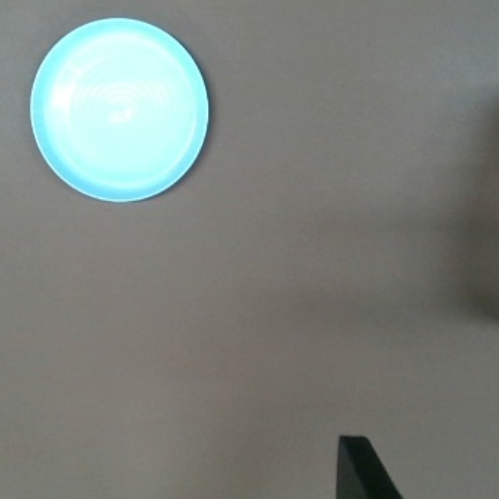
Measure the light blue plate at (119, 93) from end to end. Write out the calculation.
Real span ≈ 18.4 cm
Edges: (119, 18), (119, 201)
Span in pixels = 201 - 18 = 183 px
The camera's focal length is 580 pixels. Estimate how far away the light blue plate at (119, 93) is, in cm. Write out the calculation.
Distance = focal length · real span / span in pixels = 580 · 18.4 / 183 = 58.3 cm
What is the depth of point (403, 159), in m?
0.61
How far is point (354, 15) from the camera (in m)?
0.58
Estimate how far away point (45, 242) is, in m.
0.64
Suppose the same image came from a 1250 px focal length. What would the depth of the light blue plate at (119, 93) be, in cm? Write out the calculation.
Distance = focal length · real span / span in pixels = 1250 · 18.4 / 183 = 125.7 cm
